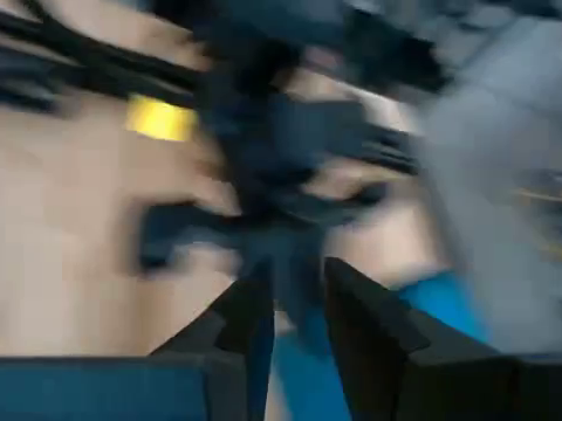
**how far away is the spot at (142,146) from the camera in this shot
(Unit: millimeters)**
~414 millimeters

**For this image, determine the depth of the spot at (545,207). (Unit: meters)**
~2.595 meters

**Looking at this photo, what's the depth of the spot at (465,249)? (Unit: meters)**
~2.021 meters

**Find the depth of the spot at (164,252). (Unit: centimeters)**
~17.6 centimeters

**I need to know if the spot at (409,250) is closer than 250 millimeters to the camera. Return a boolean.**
False

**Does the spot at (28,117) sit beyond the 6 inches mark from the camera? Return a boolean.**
True

